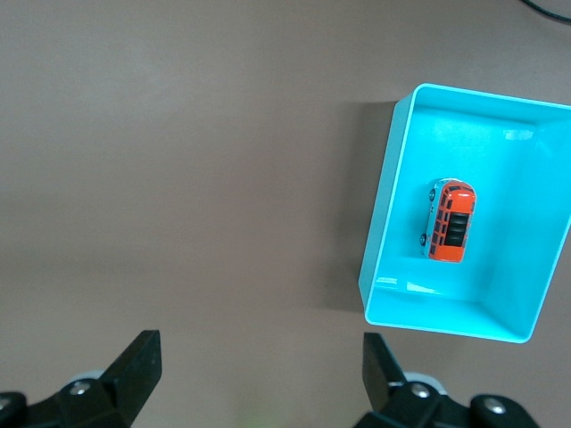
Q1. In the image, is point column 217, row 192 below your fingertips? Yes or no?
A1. no

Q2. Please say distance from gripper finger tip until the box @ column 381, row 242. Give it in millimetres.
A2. approx. 319 mm

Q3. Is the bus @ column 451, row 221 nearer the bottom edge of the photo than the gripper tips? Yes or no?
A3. no

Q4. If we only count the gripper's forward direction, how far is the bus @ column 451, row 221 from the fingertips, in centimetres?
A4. approx. 33.4 cm

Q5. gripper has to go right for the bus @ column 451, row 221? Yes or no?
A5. yes

